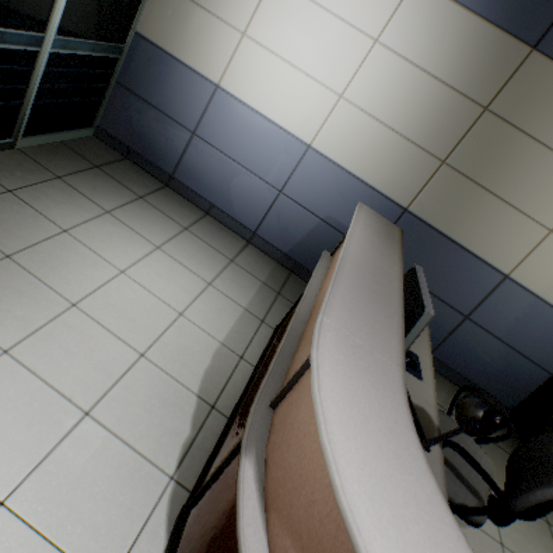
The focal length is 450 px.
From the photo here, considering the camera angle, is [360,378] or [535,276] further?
[535,276]

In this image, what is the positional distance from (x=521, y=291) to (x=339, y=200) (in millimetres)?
1705

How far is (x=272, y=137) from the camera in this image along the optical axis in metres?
3.92

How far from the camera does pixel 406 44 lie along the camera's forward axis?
3362 mm

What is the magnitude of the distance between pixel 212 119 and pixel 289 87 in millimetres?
780

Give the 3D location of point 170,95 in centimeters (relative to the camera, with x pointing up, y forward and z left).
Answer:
(171, 399, 100)

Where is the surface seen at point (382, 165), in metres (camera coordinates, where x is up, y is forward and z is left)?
(0.96, 3.78, -0.90)

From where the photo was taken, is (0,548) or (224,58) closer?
(0,548)

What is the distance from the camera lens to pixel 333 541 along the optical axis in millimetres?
1135

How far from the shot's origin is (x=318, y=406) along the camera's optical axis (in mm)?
1210

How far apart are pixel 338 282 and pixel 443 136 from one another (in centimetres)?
236

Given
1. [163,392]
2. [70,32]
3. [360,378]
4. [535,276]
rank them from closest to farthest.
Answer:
[360,378], [163,392], [70,32], [535,276]

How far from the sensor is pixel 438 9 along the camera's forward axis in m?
3.22

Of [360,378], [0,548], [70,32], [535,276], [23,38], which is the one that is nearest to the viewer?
[360,378]

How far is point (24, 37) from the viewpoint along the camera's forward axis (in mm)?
2811

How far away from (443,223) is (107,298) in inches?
109

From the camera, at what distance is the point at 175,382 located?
2615 mm

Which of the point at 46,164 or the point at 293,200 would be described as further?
the point at 293,200

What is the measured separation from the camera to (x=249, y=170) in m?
4.09

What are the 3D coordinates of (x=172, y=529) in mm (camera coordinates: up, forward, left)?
(-1043, 1997, 440)

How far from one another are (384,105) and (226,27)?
1516 millimetres

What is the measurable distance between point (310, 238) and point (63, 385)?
8.44ft

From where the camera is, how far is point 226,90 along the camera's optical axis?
12.6ft
